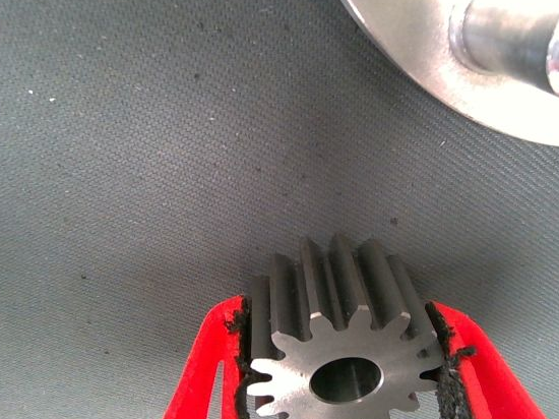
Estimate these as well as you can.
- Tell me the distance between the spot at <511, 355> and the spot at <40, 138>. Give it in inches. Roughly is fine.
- 6 inches.
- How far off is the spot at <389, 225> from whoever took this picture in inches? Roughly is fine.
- 4 inches.
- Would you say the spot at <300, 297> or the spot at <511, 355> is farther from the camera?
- The spot at <511, 355>.
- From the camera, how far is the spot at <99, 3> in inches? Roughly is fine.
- 3 inches.
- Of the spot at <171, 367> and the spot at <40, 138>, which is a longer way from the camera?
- The spot at <171, 367>.
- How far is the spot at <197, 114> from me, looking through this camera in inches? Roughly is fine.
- 3 inches.
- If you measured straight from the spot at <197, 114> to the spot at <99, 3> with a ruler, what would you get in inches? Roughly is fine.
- 1 inch.
